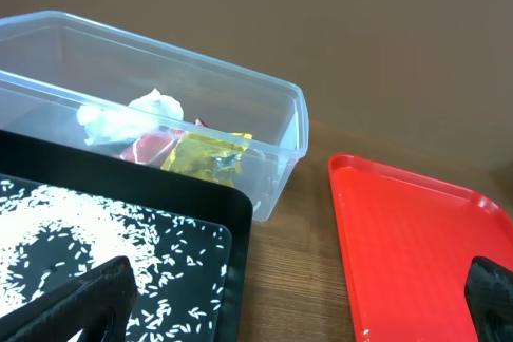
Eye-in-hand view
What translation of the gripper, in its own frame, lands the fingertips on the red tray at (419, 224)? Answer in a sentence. It's 6.0 inches right, 8.3 inches down and 11.6 inches forward in the gripper's frame.
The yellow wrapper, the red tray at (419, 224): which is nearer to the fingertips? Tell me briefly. The yellow wrapper.
